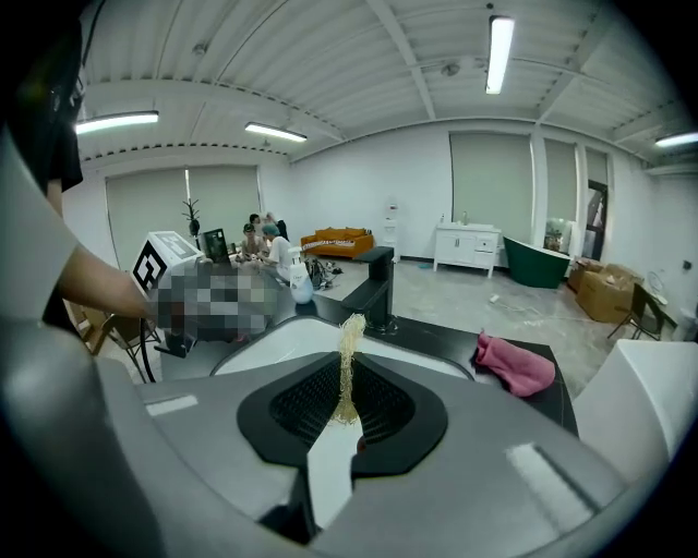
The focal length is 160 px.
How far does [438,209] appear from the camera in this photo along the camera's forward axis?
9.072 feet

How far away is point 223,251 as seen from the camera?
2.860 metres

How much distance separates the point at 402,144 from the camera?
8.777ft

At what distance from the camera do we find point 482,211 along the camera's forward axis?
2.390 meters

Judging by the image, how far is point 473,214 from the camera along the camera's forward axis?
2484mm

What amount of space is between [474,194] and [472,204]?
0.599 ft

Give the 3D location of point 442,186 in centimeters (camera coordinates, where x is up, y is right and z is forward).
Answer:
(154.3, 171.3, 260.2)

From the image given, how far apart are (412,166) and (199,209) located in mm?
4504

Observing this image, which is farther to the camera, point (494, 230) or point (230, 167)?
point (230, 167)

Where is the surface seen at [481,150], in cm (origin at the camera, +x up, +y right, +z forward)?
(211.6, 233.7, 204.2)

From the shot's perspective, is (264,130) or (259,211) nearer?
(264,130)

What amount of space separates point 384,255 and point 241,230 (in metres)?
4.399

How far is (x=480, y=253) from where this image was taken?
2188mm

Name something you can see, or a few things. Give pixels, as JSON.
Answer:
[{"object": "sponge", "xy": [349, 350]}]

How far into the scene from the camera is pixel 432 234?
9.754 feet

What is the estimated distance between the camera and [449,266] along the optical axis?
2.849 meters

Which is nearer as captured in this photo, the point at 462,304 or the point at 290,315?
the point at 290,315

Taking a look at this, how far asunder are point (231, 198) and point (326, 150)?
8.486 feet
